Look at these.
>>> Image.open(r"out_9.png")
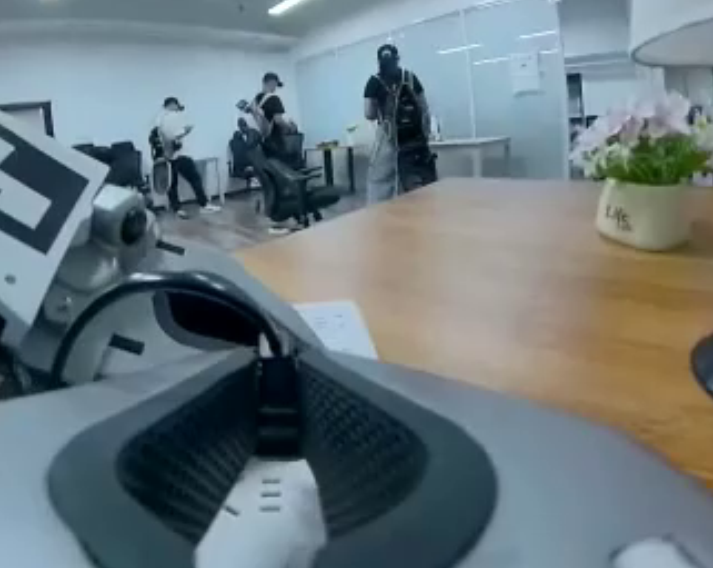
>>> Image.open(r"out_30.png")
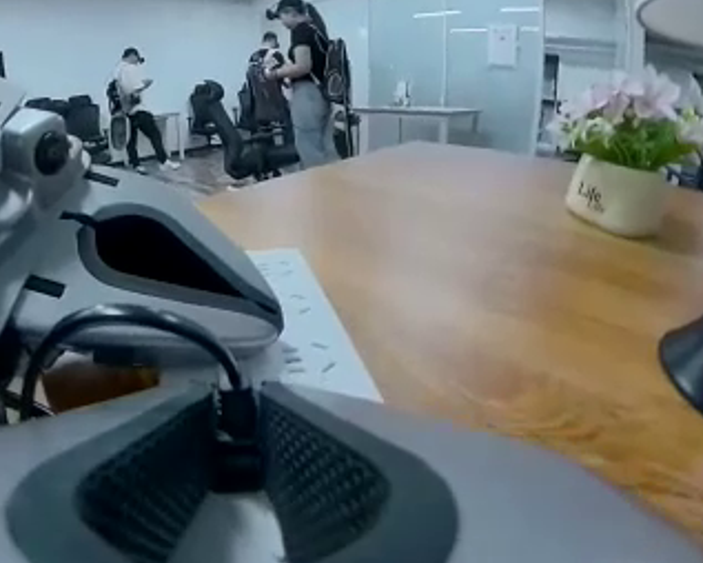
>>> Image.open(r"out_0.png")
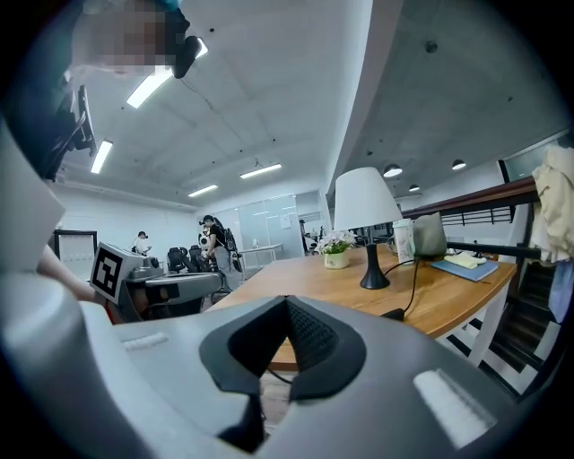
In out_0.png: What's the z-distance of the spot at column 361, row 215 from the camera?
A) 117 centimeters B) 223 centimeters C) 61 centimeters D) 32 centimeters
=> D
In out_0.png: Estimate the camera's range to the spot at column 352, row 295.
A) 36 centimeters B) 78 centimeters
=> A
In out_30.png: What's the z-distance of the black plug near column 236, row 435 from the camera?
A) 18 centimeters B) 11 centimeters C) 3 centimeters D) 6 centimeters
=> B
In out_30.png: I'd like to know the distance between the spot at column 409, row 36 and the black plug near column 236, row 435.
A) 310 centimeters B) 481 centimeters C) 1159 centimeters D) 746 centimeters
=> B
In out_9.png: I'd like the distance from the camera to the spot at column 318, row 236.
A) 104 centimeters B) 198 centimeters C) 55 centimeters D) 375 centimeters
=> C
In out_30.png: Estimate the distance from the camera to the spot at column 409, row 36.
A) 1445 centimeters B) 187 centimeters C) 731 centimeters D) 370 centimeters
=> D
